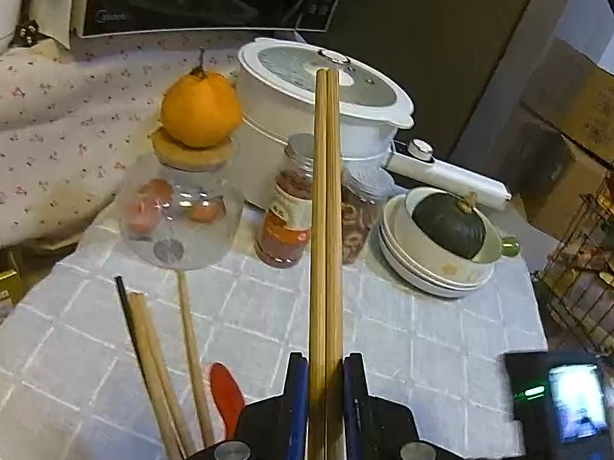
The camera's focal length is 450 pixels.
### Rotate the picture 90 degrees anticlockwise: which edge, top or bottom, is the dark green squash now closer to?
Top.

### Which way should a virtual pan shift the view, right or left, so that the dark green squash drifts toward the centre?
Right.

